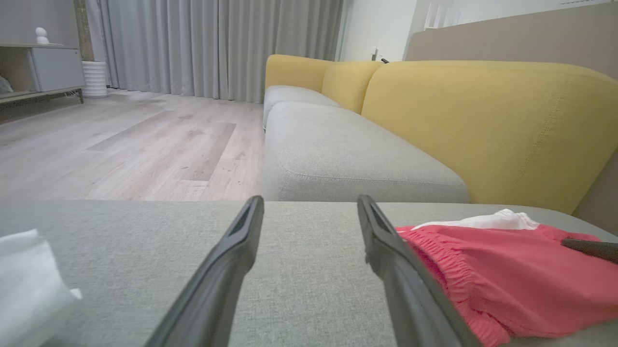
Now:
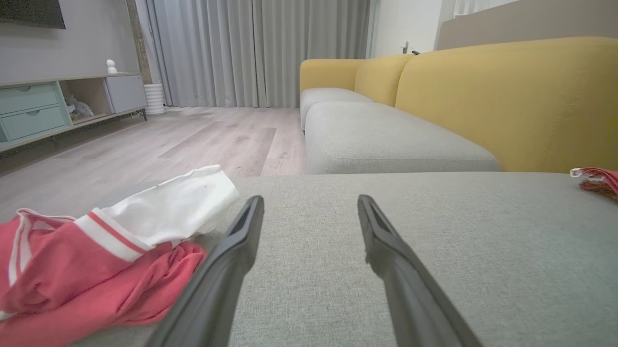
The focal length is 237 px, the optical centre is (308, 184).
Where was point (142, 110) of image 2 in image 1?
[78, 90]
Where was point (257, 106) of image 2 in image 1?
[217, 97]
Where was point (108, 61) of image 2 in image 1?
[38, 30]
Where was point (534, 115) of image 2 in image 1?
[507, 141]
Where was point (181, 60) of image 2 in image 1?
[132, 37]
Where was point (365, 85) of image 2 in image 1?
[332, 87]
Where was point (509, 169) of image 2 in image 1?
[476, 195]
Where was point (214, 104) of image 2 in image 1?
[168, 91]
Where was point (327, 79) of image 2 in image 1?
[294, 77]
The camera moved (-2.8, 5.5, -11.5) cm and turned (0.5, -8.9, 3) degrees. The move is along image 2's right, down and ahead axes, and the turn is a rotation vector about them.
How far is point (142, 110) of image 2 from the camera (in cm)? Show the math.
In image 1: (78, 90)
Lens distortion: too large to triangulate
Depth ≈ 249.6 cm
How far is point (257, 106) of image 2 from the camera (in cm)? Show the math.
In image 1: (217, 97)
Lens distortion: small
Corrected for the turn = (217, 97) rotated by (-0.5, 8.9, -3) degrees = (253, 107)
Disparity in x = 253 - 257 = -4 px, too small to triangulate
Depth ≈ 355.1 cm
